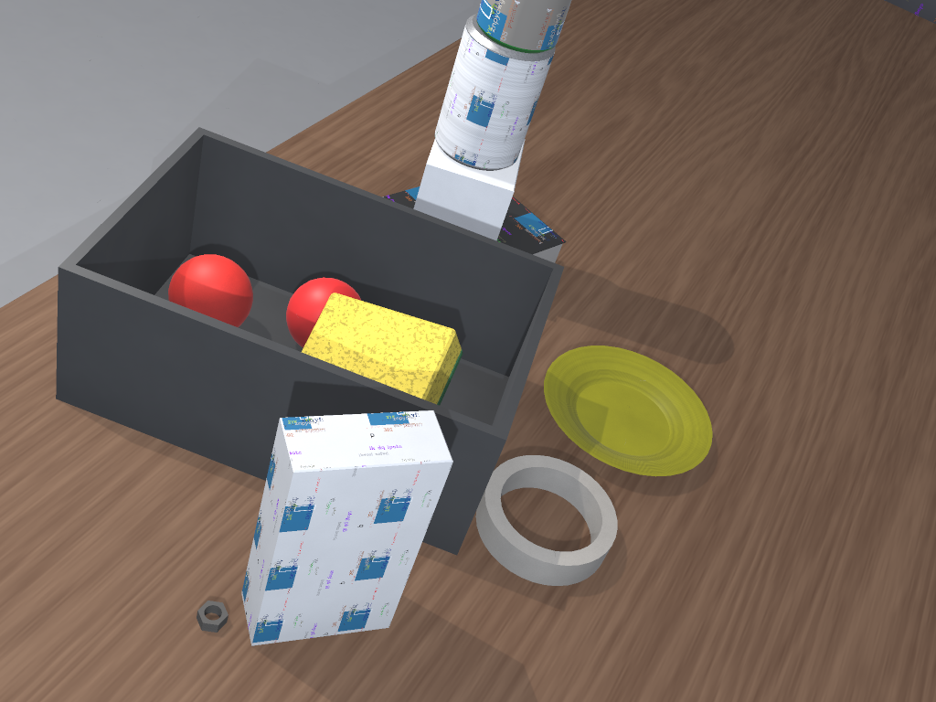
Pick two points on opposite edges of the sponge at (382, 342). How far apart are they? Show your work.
Actual size ~ 10.4 cm
Edges: (319, 318), (455, 370)
Size in pixels = sqrt((455 - 319)**2 + (370 - 318)**2) = 146 px
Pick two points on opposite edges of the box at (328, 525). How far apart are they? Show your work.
Actual size ~ 9.5 cm
Edges: (259, 510), (421, 545)
Size in pixels = sqrt((421 - 259)**2 + (545 - 510)**2) = 166 px
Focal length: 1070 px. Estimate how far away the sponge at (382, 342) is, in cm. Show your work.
Distance = focal length * actual size / size in pixels = 1070 * 10.4 / 146 = 76.2 cm
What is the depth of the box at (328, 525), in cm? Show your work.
Distance = focal length * actual size / size in pixels = 1070 * 9.5 / 166 = 61.2 cm
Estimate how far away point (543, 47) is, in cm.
82.0
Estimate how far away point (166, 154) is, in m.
2.107
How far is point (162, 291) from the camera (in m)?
0.849
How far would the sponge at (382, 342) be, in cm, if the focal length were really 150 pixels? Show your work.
Distance = focal length * actual size / size in pixels = 150 * 10.4 / 146 = 10.7 cm
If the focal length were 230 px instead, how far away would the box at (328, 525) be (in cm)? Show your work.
Distance = focal length * actual size / size in pixels = 230 * 9.5 / 166 = 13.2 cm
